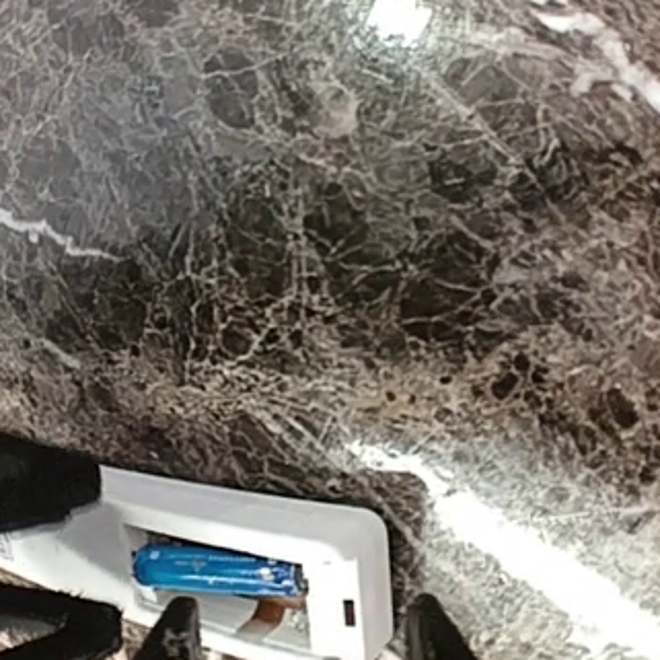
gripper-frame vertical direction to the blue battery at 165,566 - down
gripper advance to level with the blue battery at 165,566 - 0.04 metres
